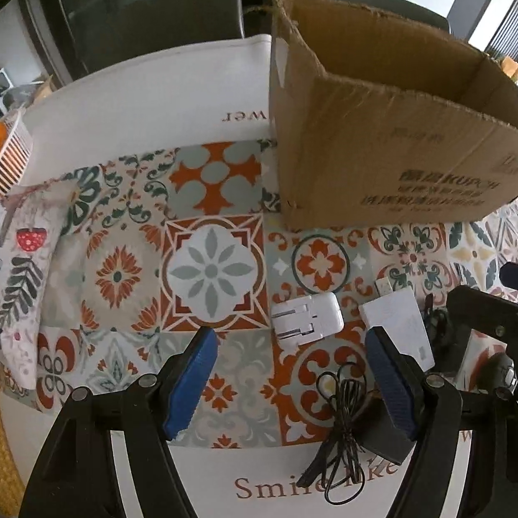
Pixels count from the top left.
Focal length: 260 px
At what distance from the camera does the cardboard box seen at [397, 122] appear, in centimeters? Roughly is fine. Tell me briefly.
The cardboard box seen at [397, 122] lies at roughly 10 centimeters from the camera.
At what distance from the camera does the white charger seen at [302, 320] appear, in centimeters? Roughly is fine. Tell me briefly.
The white charger seen at [302, 320] lies at roughly 16 centimeters from the camera.
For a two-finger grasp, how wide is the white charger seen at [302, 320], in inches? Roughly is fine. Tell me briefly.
The real width of the white charger seen at [302, 320] is roughly 1 inch.
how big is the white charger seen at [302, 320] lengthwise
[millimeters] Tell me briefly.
Along its longest axis, the white charger seen at [302, 320] measures 45 millimeters.
